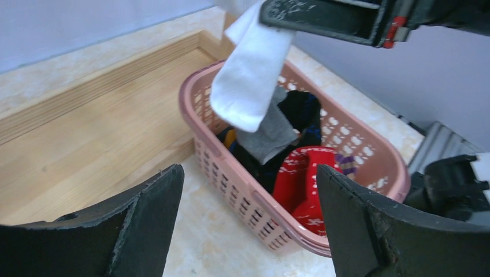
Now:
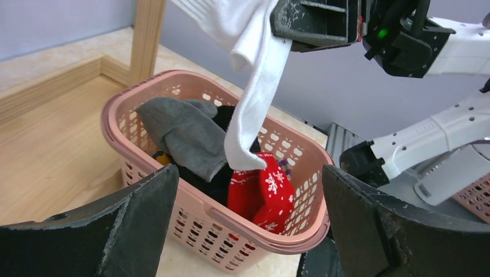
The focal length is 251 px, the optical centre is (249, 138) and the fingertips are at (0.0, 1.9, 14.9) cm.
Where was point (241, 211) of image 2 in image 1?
[283, 200]
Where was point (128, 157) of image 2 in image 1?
[194, 130]
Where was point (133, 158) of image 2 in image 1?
[197, 132]
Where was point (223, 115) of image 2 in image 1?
[290, 100]
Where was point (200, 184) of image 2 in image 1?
[253, 165]
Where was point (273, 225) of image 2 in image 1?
[318, 221]
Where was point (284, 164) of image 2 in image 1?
[350, 161]
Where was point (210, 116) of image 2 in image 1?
[276, 100]
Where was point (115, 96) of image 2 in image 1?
[194, 72]
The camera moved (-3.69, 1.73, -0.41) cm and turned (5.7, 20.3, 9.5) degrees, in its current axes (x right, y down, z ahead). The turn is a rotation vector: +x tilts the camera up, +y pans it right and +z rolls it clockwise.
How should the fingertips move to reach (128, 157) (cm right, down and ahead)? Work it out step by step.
In image 1: (194, 130)
Lens distortion: small
With the camera's turn undone = (194, 130) rotated by (-5.7, -20.3, -9.5) degrees = (90, 175)
Disparity in x = 90 - 128 = -38 px
Pixels from centre = 90 - 249 = -159 px
Depth = (focal length * move right - pixels from centre * move ahead) / disparity = (251 * (-3.69) - (-159) * (-0.41)) / (-38) = (-926.19 - 65.19) / (-38) = -991.38 / (-38) = 26.1 cm
Right of the camera = (x - centre x) * depth / focal length = (128 - 249) * 26.1 / 251 = -12.6 cm
Down from the camera = (y - centre y) * depth / focal length = (157 - 138) * 26.1 / 251 = 2.0 cm
From the fingertips = (right, down, depth) - fingertips = (-12.6, 2.0, 26.1) - (0.0, 1.9, 14.9) = (-12.6, 0.1, 11.2) cm
Between the fingers? no
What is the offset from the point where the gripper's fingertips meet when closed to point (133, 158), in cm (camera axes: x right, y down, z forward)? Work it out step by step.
In image 1: (197, 132)
Lens distortion: small
With the camera's turn undone = (197, 132) rotated by (-5.7, -20.3, -9.5) degrees = (94, 176)
Disparity in x = 94 - 133 = -39 px
Pixels from centre = 94 - 249 = -155 px
Depth = (focal length * move right - pixels from centre * move ahead) / disparity = (251 * (-3.69) - (-155) * (-0.41)) / (-39) = (-926.19 - 63.55) / (-39) = -989.74 / (-39) = 25.4 cm
Right of the camera = (x - centre x) * depth / focal length = (133 - 249) * 25.4 / 251 = -11.7 cm
Down from the camera = (y - centre y) * depth / focal length = (158 - 138) * 25.4 / 251 = 2.0 cm
From the fingertips = (right, down, depth) - fingertips = (-11.7, 2.0, 25.4) - (0.0, 1.9, 14.9) = (-11.7, 0.1, 10.5) cm
Between the fingers? no
